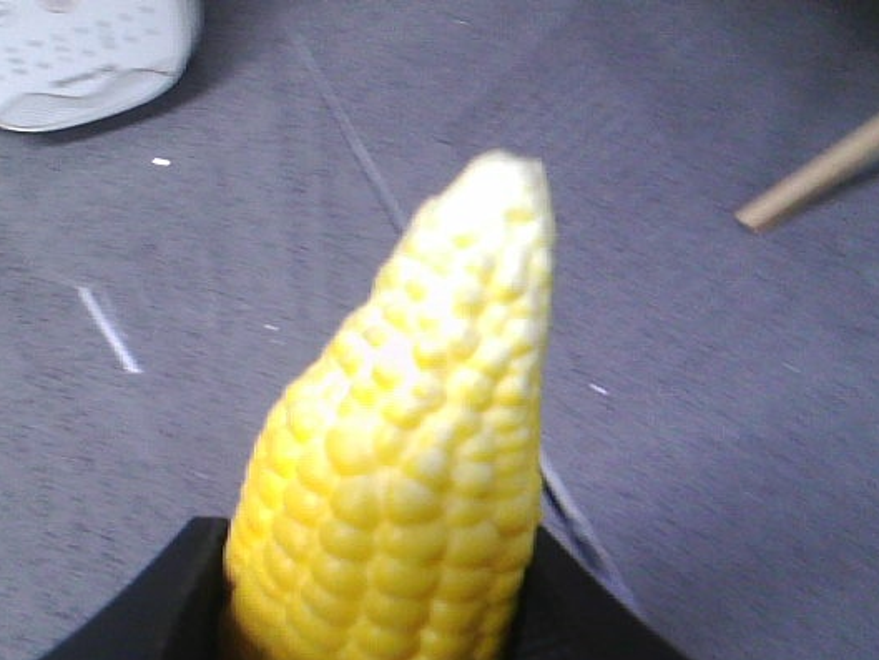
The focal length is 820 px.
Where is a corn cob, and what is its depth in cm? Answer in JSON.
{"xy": [376, 557], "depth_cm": 9.1}
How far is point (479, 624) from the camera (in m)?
0.097
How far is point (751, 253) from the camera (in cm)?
52.0
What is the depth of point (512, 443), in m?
0.094
